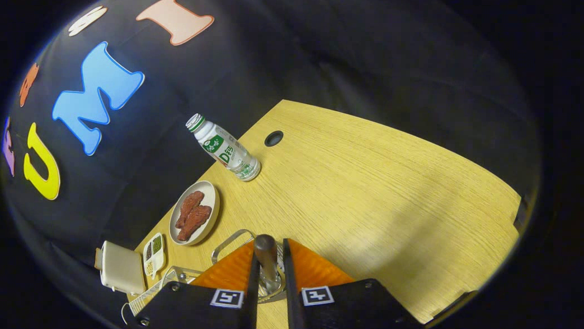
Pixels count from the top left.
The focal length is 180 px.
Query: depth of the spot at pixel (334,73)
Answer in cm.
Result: 60.5 cm
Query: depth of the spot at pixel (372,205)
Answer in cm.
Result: 23.9 cm
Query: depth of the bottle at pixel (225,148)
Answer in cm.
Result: 33.5 cm
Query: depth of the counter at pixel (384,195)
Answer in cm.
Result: 23.8 cm
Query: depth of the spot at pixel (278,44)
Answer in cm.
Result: 53.0 cm
